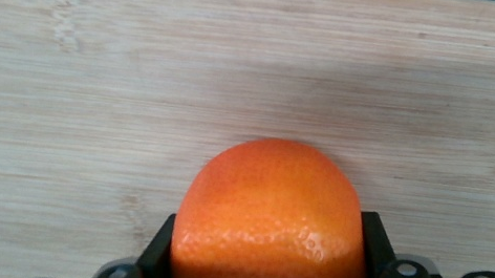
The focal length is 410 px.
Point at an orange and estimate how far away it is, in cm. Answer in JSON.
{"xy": [268, 262], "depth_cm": 11.7}
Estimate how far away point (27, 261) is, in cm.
18.7
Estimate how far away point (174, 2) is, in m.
0.15
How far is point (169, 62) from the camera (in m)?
0.16
